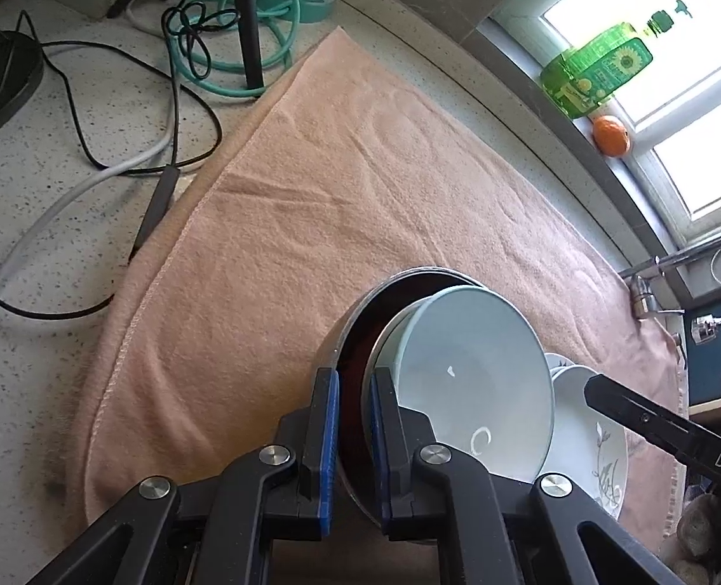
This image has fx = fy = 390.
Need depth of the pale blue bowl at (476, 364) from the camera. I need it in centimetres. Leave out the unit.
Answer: 17.7
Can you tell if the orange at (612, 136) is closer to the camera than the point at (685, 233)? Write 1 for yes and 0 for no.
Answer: 1
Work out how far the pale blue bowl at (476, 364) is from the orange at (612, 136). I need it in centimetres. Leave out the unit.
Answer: 56.9
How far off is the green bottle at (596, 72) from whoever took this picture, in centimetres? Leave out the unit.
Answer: 41.5
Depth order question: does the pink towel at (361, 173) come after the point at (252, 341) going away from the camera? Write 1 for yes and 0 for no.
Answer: 1
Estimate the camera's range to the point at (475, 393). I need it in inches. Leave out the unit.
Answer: 6.9
